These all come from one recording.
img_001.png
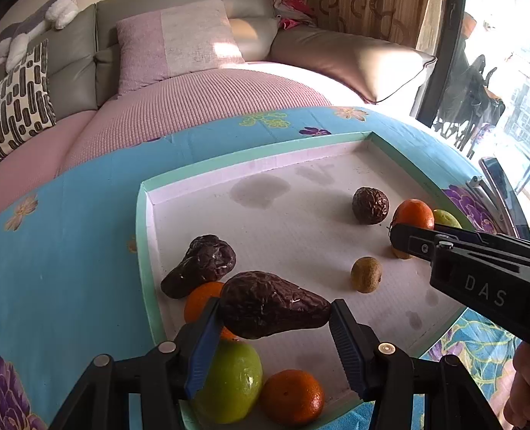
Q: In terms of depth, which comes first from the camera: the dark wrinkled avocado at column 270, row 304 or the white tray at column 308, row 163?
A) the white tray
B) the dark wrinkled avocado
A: B
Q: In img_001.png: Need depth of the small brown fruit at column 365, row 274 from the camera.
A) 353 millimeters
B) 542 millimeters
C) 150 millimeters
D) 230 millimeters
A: C
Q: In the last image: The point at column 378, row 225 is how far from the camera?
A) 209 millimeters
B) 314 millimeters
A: A
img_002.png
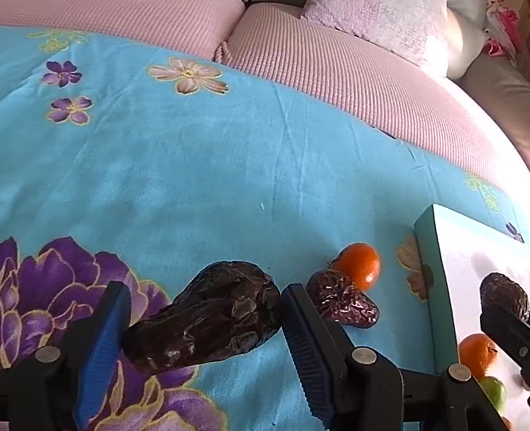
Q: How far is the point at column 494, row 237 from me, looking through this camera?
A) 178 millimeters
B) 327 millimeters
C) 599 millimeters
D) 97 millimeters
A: B
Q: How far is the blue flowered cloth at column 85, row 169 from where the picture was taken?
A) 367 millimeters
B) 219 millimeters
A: B
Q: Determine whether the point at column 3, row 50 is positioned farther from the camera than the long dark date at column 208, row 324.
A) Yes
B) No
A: A
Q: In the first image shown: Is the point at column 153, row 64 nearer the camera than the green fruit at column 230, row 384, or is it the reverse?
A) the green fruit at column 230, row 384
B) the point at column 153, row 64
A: A
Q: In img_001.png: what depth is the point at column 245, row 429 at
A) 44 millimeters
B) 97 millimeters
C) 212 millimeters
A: B
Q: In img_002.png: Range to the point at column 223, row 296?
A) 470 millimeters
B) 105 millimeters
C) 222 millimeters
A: B
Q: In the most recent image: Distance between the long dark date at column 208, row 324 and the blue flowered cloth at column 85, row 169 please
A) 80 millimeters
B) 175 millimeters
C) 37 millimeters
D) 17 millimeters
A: B
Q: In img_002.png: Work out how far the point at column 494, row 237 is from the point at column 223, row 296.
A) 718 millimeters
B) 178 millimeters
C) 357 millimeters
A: C
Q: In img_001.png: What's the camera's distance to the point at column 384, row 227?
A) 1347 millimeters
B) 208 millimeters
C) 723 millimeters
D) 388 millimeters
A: B
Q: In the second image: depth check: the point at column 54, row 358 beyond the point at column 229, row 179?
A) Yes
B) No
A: B
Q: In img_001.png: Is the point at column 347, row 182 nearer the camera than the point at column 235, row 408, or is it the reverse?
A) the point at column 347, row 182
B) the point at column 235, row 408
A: B
